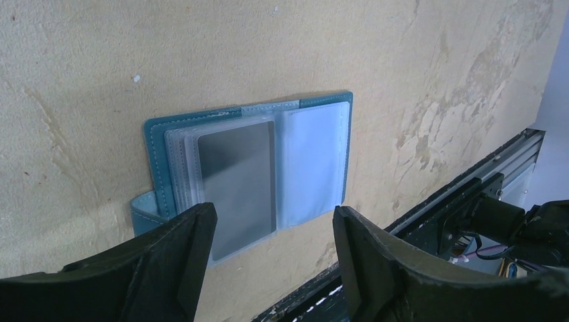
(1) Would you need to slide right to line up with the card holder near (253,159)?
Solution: no
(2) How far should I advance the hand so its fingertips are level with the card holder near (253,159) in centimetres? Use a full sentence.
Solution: Depth-wise, along the approach, the card holder near (253,159) lies in front of the fingers by 4.5 cm.
